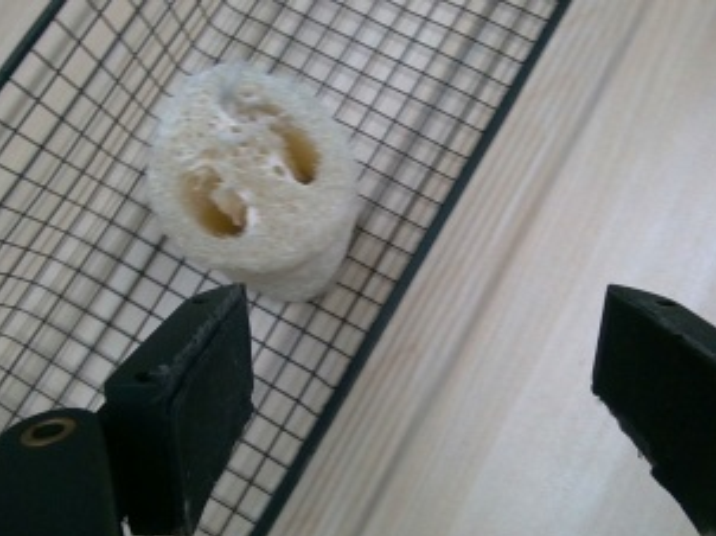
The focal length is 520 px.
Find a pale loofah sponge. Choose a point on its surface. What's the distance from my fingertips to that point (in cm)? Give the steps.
Where the fingertips would meet: pixel (423, 319), depth ≈ 11.4 cm
Pale loofah sponge: pixel (252, 164), depth ≈ 15.2 cm
Ahead = object depth − fingertip depth = 15.2 − 11.4 = 3.8 cm
Right of the fingertips ≈ -4.7 cm
Down from the fingertips ≈ -4.3 cm
Total distance = √(ahead² + right² + down²) = √(3.8² + (-4.7)² + (-4.3)²) = 7.4 cm
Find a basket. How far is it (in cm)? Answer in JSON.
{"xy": [34, 276], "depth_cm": 23.0}
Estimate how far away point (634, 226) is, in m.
0.228
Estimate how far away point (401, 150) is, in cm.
23.5
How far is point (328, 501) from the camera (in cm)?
21.3
